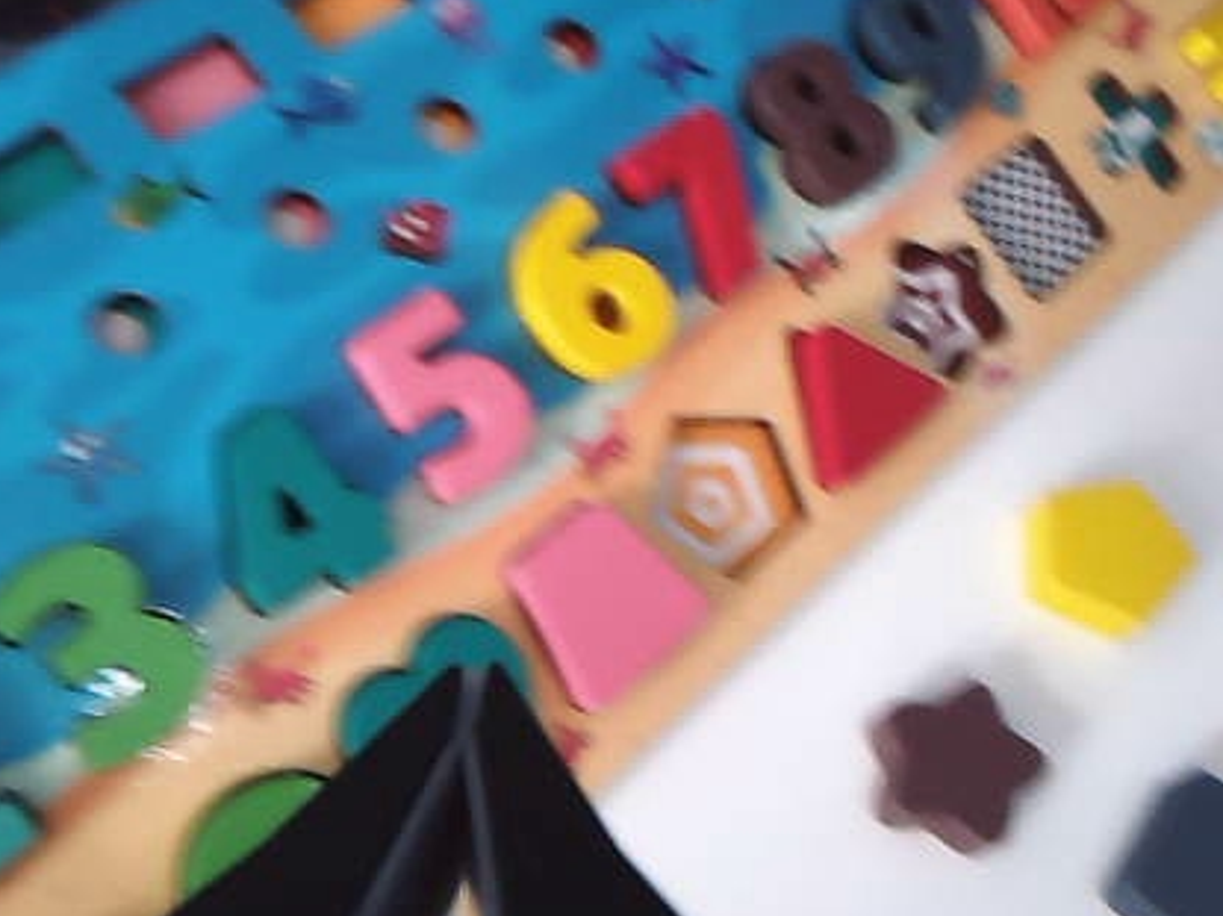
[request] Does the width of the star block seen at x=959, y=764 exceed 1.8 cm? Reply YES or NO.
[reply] YES
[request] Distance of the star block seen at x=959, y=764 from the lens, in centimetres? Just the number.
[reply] 26
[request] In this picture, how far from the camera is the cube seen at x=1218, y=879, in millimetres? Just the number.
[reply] 259
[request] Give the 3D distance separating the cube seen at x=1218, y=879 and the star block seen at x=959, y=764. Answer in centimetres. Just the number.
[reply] 5
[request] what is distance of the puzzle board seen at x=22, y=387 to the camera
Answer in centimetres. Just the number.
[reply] 23
